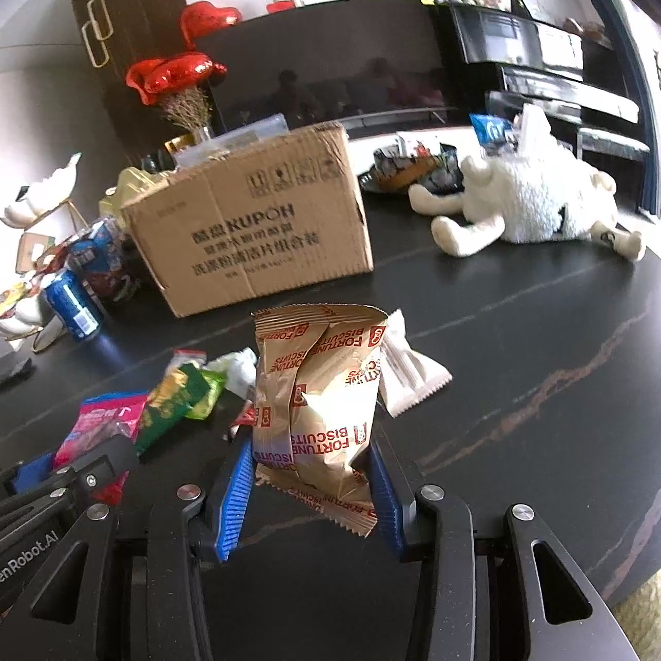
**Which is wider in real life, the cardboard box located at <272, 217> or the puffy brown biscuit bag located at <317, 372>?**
cardboard box

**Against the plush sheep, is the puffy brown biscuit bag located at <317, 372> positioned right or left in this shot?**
left

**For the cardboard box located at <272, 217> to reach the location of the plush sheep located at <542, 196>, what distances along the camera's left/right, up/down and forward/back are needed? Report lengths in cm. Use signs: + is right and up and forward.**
(29.6, 5.1, -1.8)

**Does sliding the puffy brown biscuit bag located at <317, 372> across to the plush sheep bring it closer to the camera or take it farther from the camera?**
farther

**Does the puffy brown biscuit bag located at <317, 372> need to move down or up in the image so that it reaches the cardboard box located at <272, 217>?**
up

